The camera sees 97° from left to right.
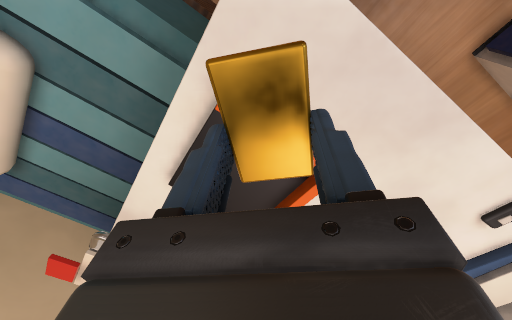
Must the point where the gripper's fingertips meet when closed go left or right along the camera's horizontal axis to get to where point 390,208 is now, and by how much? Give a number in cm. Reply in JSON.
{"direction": "right", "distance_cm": 2.7}

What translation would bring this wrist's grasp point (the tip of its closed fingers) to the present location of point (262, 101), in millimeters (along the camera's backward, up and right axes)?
(20, 18, -5)

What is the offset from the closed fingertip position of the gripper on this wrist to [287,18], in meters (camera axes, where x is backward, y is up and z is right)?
(-0.127, 0.158, 0.030)

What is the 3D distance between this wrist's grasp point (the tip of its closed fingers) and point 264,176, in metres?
0.03

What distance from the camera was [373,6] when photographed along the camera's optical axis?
88.0cm

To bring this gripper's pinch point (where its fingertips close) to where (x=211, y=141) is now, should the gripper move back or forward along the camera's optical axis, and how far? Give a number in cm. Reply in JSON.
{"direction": "back", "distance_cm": 2.1}

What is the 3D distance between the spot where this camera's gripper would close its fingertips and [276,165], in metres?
0.02

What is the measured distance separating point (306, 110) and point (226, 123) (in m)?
0.05

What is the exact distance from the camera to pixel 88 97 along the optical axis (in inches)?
23.48

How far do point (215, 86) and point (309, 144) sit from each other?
6.9 centimetres

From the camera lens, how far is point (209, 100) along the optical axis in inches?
13.78

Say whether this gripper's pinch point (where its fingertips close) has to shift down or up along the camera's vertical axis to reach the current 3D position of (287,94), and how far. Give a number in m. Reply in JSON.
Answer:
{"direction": "up", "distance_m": 0.021}

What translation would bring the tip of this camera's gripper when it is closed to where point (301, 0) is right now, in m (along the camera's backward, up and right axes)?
(-0.115, 0.172, 0.045)

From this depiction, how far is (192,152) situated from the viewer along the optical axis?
124 mm

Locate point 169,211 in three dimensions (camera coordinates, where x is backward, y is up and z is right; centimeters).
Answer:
(-8.8, -2.0, -3.4)

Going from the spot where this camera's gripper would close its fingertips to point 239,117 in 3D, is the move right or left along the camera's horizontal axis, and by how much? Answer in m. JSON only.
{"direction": "left", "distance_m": 0.019}

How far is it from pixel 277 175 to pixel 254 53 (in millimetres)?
83

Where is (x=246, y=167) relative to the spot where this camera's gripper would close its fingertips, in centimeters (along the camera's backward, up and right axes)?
(-1.0, -2.2, -1.6)

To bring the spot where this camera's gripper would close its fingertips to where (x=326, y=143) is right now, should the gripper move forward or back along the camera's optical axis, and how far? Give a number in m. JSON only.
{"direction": "back", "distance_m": 0.045}

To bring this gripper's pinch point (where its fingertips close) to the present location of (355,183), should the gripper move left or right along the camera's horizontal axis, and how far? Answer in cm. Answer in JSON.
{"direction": "right", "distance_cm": 2.7}
